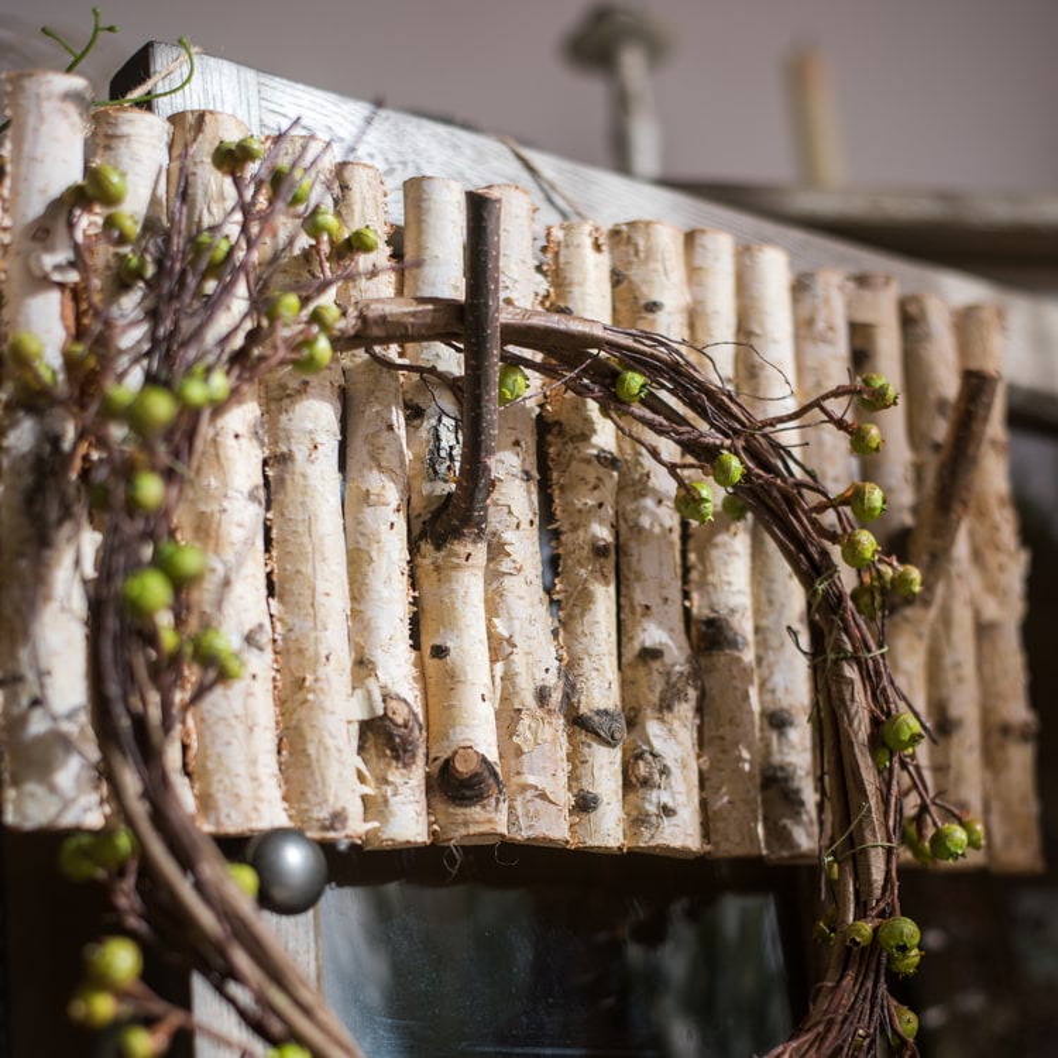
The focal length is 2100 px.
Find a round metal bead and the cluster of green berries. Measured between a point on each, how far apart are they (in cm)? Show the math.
Round metal bead: pixel (288, 869), depth: about 58.9 cm
Cluster of green berries: pixel (96, 854), depth: about 54.4 cm
Difference across the image: about 4.6 cm
Depth difference = 58.9 - 54.4 = 4.5 cm
Straight-line distance = sqrt(difference across the image^2 + depth difference^2) = sqrt(4.6^2 + 4.5^2) = 6.4 cm
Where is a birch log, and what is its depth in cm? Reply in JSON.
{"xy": [232, 546], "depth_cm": 60.5}
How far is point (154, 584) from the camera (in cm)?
53.0
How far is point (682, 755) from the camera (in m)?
0.680
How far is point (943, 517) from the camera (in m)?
0.767
